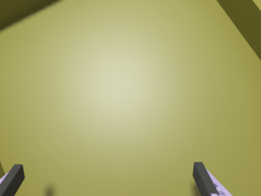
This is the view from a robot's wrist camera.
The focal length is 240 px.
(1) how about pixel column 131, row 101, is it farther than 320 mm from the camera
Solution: no
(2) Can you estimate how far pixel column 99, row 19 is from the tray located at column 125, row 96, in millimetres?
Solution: 80 mm
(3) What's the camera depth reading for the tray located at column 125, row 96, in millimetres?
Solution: 211 mm
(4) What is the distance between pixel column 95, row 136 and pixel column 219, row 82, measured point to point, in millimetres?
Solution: 118 mm
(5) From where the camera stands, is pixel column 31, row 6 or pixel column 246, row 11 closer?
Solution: pixel column 246, row 11
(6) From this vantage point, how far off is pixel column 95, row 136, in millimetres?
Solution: 205 mm
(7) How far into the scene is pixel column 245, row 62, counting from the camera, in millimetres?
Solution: 213 mm
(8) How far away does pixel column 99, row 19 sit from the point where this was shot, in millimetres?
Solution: 229 mm
